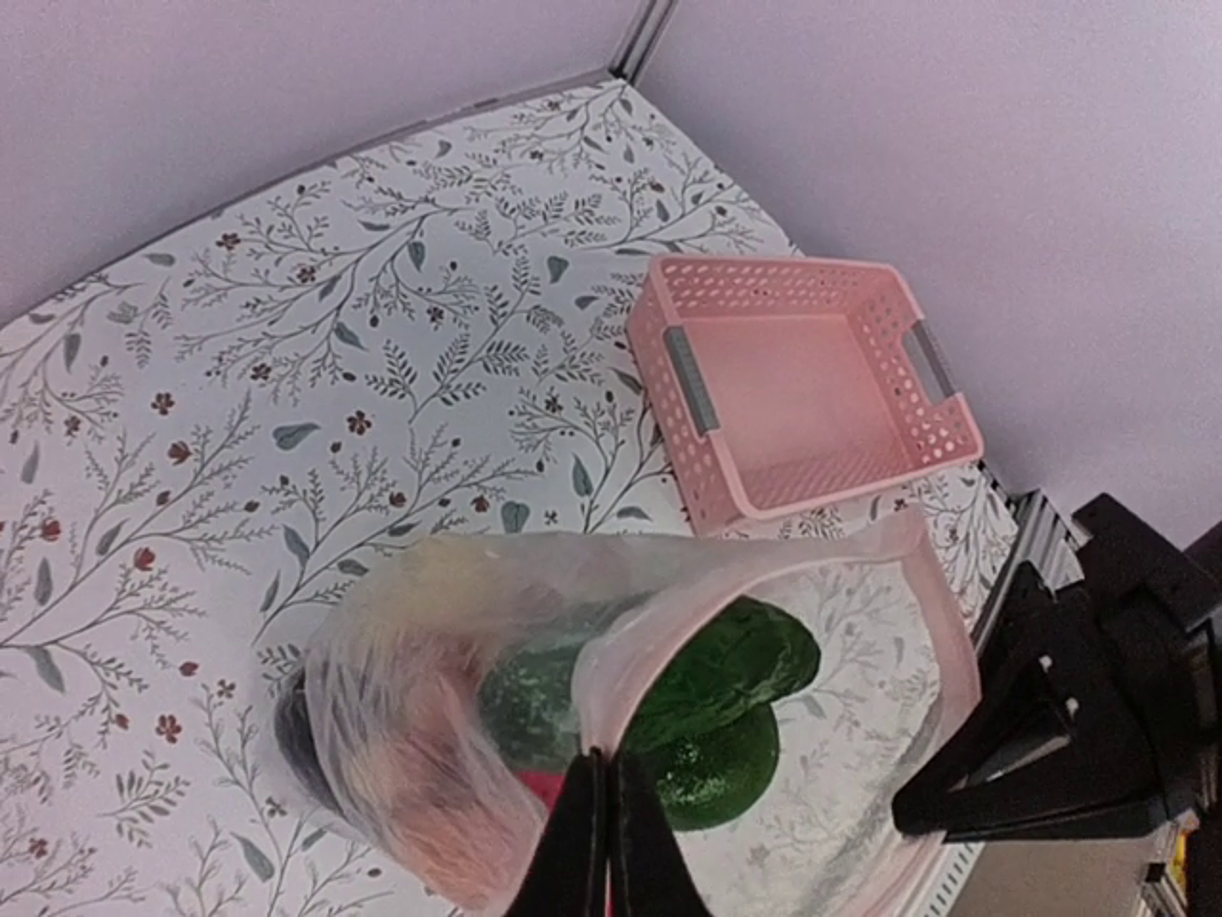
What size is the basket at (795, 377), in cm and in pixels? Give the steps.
True size ≈ 21.7 cm
Opposite edges: (764, 258), (840, 499)
Size in pixels = √((840 - 764)² + (499 - 258)²) = 253 px
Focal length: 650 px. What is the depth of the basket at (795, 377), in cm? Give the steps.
Distance = focal length × true size / size in pixels = 650 × 21.7 / 253 = 55.8 cm
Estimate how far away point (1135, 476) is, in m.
0.57
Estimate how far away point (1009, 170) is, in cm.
50.6
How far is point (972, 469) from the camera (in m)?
0.64
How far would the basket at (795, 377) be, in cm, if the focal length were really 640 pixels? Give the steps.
Distance = focal length × true size / size in pixels = 640 × 21.7 / 253 = 54.9 cm
